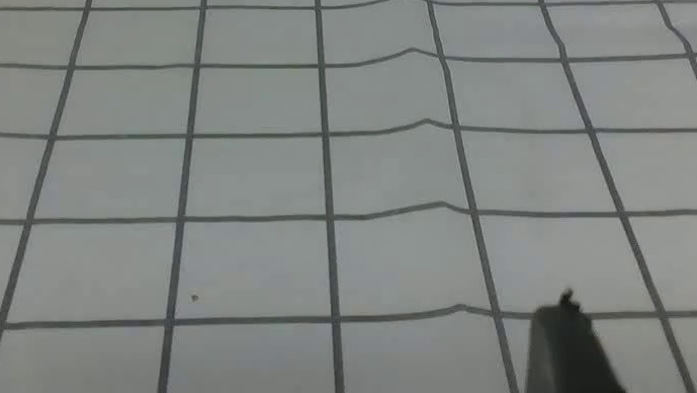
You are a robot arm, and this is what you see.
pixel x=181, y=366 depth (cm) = 26.1
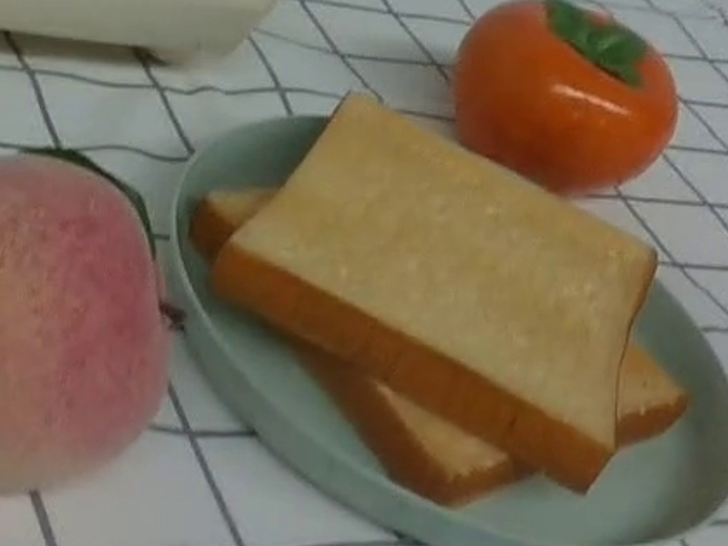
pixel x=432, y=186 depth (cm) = 47.8
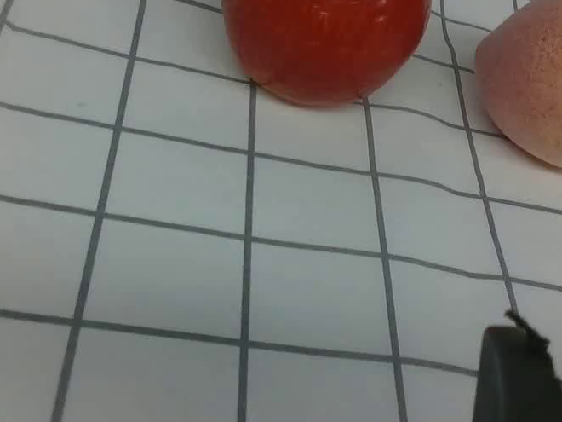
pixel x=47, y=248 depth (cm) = 21.9
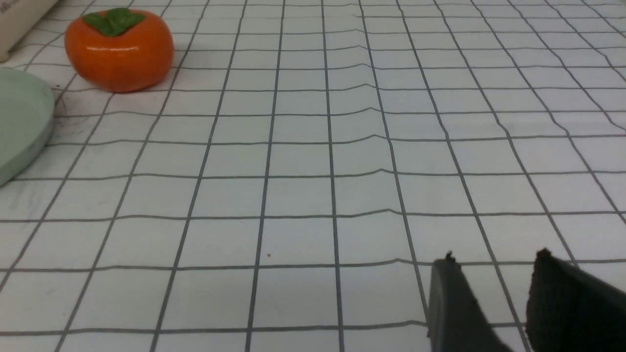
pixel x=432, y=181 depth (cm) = 32.5
